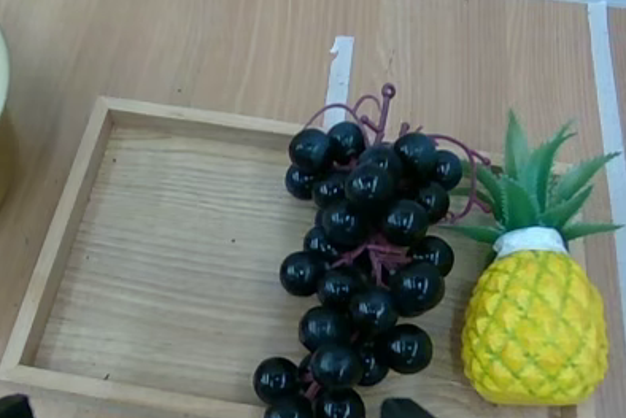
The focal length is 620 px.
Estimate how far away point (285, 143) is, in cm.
33.4
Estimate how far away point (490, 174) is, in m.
0.302
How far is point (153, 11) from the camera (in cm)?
39.6
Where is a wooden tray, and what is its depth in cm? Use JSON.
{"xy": [154, 307], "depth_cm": 30.1}
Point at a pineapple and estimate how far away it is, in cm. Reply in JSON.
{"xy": [533, 339], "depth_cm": 23.9}
